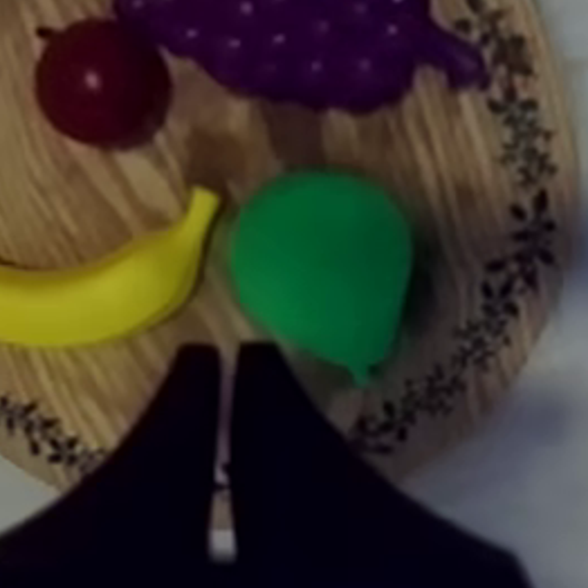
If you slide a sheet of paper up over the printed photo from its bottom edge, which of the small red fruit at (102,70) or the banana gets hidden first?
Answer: The banana
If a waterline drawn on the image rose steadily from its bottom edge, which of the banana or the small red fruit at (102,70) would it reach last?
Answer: The small red fruit
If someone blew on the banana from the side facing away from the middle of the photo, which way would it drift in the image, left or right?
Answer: Right
